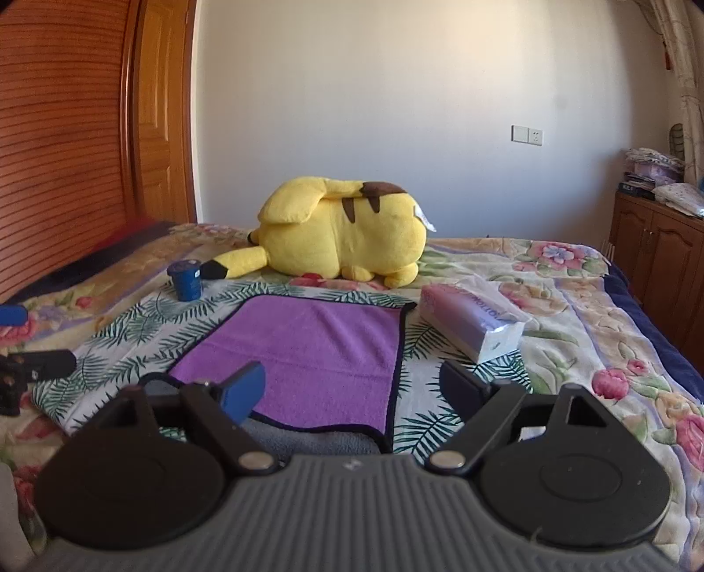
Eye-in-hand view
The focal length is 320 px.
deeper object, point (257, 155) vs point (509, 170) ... point (257, 155)
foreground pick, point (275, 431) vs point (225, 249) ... point (275, 431)
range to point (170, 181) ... 159.3 centimeters
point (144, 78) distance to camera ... 118.3 centimeters
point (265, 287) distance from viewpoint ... 62.1 centimeters
